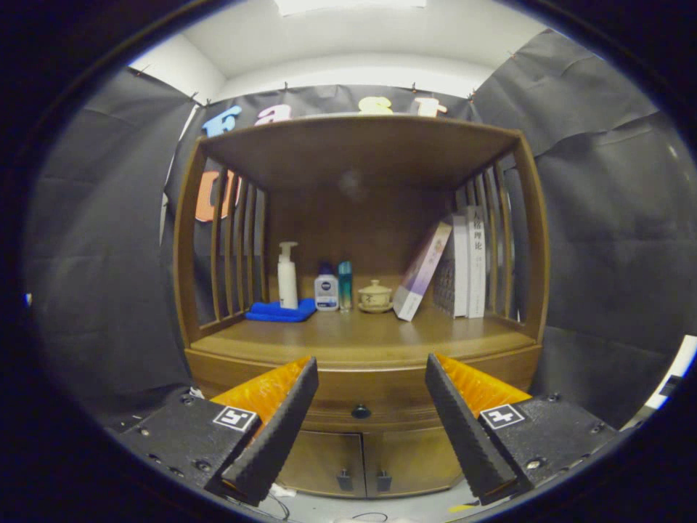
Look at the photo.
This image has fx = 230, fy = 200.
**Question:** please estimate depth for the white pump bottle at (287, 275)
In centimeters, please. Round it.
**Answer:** The camera is 54 cm from the white pump bottle at (287, 275).

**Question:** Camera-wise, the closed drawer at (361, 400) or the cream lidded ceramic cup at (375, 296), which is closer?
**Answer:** I'd say the closed drawer.

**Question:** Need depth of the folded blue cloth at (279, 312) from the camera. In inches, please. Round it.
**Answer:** I'd estimate 18 in.

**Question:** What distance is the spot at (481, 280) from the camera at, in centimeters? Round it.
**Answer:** 42 cm.

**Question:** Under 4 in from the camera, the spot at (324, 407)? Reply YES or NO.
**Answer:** NO

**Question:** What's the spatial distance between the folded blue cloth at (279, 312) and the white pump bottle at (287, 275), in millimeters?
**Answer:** ~113 mm

